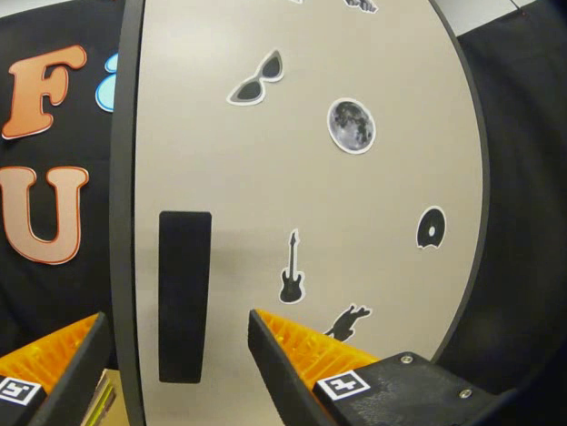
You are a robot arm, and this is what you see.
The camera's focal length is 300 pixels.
For this image, determine the depth of the black vertical handle located at (184, 297).
A. 383 mm
B. 167 mm
C. 110 mm
D. 253 mm
-> B
Distance of the spot at (159, 322) relative to the black vertical handle located at (184, 297)?
A. 28 mm
B. 16 mm
C. 9 mm
-> A
Camera-to-spot at (403, 175) range?
A. 485 mm
B. 120 mm
C. 241 mm
-> C
Is the spot at (24, 146) out past 1000 mm from the camera?
A. Yes
B. No
-> B
The spot at (25, 318) vs the spot at (224, 223): how much deeper into the scene is the first?
A. 431 mm
B. 209 mm
-> A
